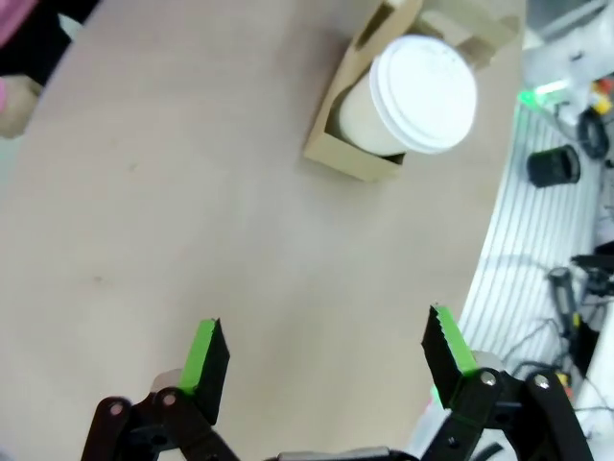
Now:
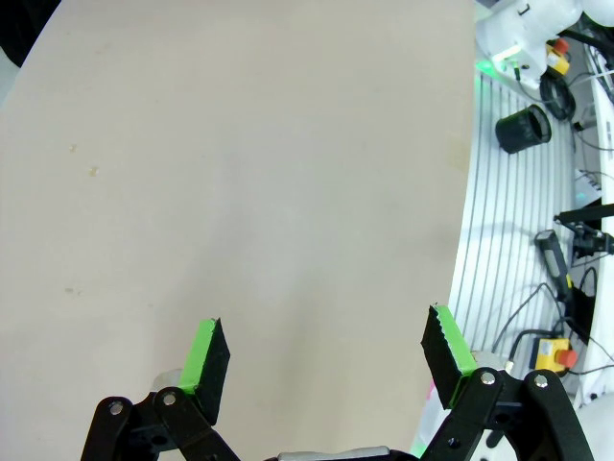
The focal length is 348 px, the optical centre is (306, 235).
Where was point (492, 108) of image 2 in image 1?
[527, 140]
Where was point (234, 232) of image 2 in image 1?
[266, 243]
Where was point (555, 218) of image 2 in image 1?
[572, 259]
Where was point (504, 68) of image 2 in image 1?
[544, 102]
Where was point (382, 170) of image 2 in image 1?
[412, 199]
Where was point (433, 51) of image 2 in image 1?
[477, 83]
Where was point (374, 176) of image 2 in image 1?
[404, 203]
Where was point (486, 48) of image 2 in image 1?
[531, 79]
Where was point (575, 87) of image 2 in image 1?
[611, 127]
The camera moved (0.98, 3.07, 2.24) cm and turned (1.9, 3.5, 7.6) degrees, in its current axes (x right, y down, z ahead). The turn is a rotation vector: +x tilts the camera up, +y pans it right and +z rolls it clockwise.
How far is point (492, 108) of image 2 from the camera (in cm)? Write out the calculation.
Match in image 1: (527, 140)
Lens distortion: too large to triangulate
Estimated depth ≈ 64.6 cm
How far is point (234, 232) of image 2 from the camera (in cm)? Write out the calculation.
Match in image 1: (266, 243)
Lens distortion: small
Without the rotation = (266, 243) rotated by (-1.9, -3.5, -7.6) degrees = (246, 261)
Disparity in y = 261 - 232 = 29 px
Pixels from centre = 261 - 235 = 26 px
Depth = (focal length · move down - pixels from centre · move ahead) / disparity = (348 · 3.07 - 26 · 2.24) / 29 = (1068.36 - 58.24) / 29 = 1010.12 / 29 = 34.8 cm
